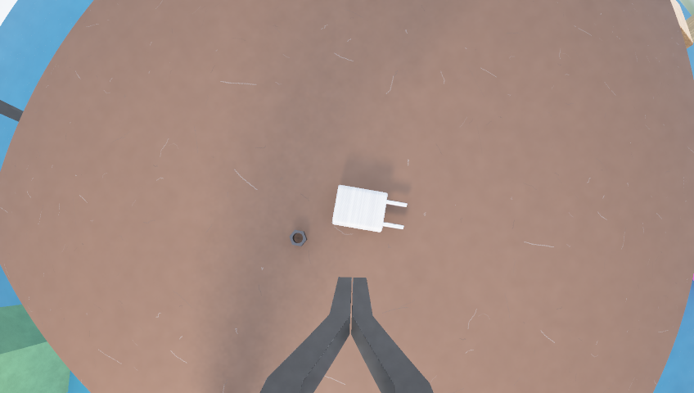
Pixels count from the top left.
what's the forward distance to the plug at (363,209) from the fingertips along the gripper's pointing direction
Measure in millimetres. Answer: 99 millimetres from the fingertips.
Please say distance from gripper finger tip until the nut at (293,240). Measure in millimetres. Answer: Around 110 millimetres to the nut at (293,240).
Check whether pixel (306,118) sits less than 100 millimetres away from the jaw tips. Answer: no
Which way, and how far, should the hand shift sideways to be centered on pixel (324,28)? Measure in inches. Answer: 1.3 inches left to line up with pixel (324,28).
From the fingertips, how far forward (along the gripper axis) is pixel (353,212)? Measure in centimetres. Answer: About 9.7 centimetres.
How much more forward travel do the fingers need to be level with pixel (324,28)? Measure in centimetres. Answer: Estimated 19.6 centimetres.
